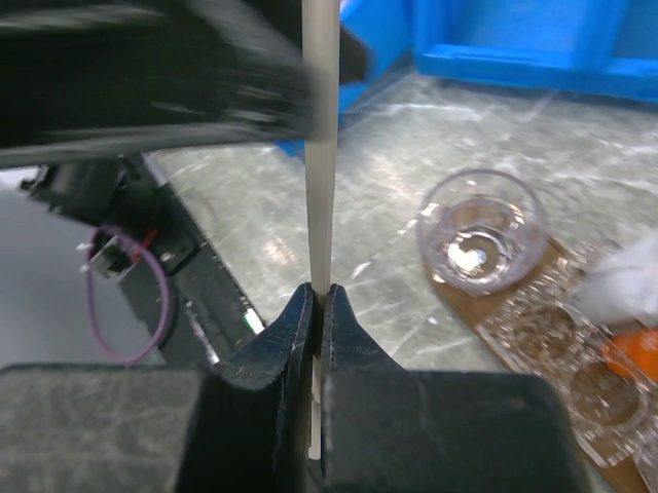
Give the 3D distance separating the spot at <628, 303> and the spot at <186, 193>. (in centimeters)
Roughly 47.5 cm.
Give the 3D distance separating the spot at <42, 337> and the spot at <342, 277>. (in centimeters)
Roughly 42.1 cm.
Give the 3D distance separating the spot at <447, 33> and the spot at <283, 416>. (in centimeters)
Roughly 46.2 cm.
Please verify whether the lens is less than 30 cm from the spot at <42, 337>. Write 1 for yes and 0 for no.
0
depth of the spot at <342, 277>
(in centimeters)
Roughly 41.6 cm.
